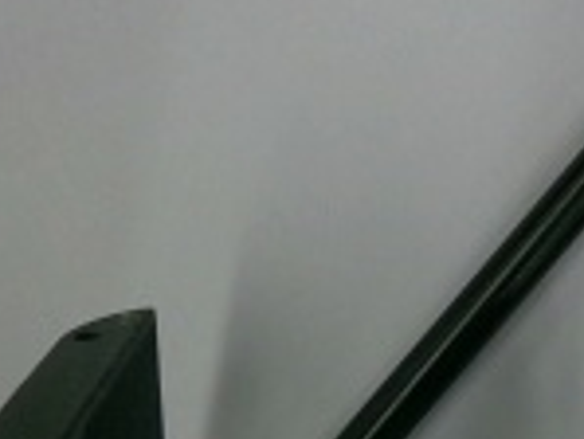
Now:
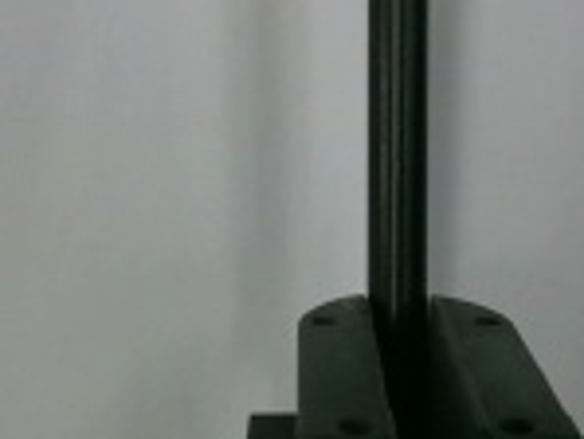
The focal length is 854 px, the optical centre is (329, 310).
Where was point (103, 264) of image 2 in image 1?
[199, 217]
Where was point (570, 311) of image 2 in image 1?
out of view
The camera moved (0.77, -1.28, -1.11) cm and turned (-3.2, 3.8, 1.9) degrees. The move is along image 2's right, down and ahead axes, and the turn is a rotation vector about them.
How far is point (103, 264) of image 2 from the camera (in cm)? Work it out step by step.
Same point in image 1: (199, 217)
Lens distortion: small
Corrected for the turn = (199, 217) rotated by (3.2, -3.8, -1.9) degrees = (135, 172)
Parallax in y = 172 - 264 = -92 px
Pixels from centre = 172 - 310 = -138 px
Depth = (focal length * move down - pixels from centre * move ahead) / parallax = (854 * (-1.28) - (-138) * (-1.11)) / (-92) = (-1093.12 - 153.18) / (-92) = -1246.3 / (-92) = 13.5 cm
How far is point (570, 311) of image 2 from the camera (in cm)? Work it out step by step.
Same point in image 1: out of view, so can't triangulate
Depth: about 13.4 cm
